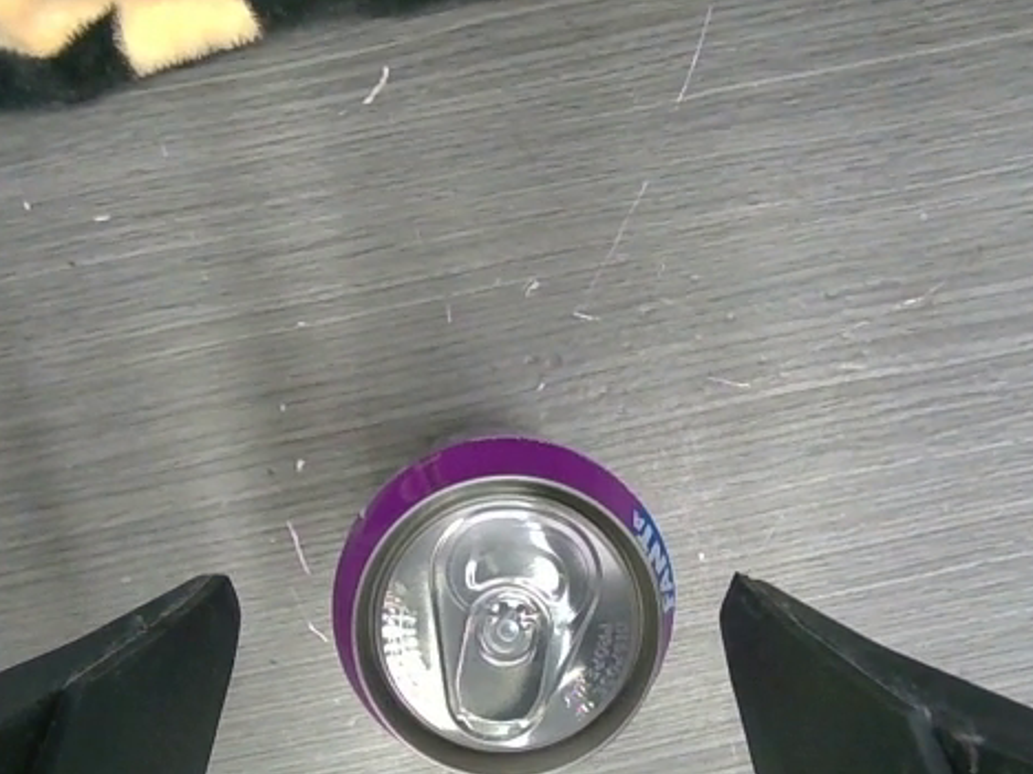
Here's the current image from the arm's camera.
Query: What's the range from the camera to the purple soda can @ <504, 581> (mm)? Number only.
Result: 150
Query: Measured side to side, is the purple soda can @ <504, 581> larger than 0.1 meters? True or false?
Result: False.
